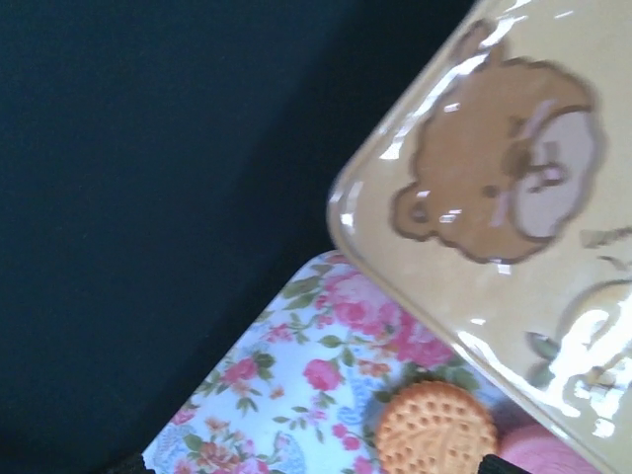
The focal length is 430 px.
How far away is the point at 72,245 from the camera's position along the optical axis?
0.197m

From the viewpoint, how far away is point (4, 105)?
19.4 cm

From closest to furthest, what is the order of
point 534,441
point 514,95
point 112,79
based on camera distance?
point 514,95 → point 534,441 → point 112,79

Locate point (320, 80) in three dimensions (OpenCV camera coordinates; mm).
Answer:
(2, -64, 176)

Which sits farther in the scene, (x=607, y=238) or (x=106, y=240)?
(x=106, y=240)

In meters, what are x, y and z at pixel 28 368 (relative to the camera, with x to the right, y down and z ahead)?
(-0.141, 0.064, 0.206)

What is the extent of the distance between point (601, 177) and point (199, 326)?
16.1 cm

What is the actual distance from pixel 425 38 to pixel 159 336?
0.562 feet

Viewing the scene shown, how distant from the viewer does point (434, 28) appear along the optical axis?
16.9 centimetres

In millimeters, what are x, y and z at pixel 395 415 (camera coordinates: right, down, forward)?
(32, 72, 172)

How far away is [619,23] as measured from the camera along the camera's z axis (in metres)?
0.110

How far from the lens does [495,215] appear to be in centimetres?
12.1

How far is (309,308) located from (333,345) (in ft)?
0.061

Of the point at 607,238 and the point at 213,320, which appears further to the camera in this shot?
the point at 213,320

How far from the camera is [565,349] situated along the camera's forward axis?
12.2 cm

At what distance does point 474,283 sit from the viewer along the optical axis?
0.406ft

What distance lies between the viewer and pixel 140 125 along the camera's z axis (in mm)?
187

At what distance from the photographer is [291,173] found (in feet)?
0.595

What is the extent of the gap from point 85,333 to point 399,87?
0.179 m

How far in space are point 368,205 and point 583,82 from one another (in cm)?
6.5

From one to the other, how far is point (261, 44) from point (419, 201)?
10.3 centimetres

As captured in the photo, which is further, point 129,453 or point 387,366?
point 129,453

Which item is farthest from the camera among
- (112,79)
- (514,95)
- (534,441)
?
(112,79)
